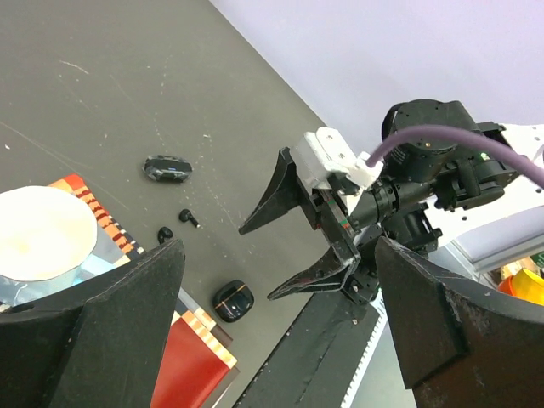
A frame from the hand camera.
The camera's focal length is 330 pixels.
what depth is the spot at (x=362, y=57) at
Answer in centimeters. approx. 74.8 cm
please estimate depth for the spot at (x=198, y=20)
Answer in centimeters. approx. 74.7 cm
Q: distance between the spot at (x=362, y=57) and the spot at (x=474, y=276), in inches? approx. 23.1 in
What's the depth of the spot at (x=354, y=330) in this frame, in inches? approx. 20.2 in
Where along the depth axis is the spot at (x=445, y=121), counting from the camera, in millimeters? approx. 277 mm
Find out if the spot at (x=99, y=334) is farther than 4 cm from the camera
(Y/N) Y
